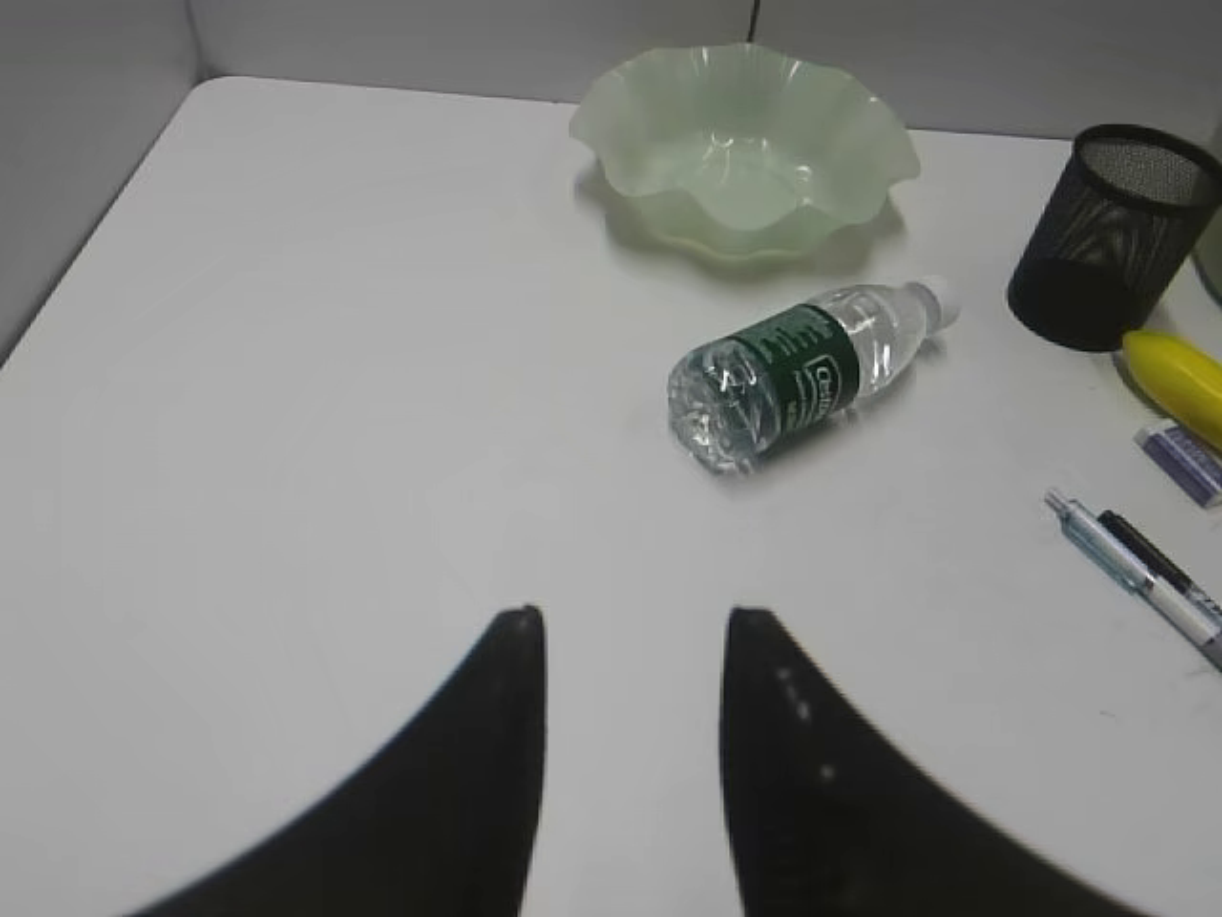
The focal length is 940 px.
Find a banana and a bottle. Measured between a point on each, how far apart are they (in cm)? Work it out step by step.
Banana: at (1180, 377), depth ≈ 50.3 cm
Bottle: at (770, 381), depth ≈ 43.9 cm
Gap across the image ≈ 22.8 cm
Depth gap = 50.3 - 43.9 = 6.4 cm
Total distance = √(gap across the image² + depth gap²) = √(22.8² + 6.4²) = 23.7 cm
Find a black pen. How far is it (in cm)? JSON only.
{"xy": [1127, 533], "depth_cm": 44.9}
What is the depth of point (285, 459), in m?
0.46
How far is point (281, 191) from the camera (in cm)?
60.5
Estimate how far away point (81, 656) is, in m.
0.38
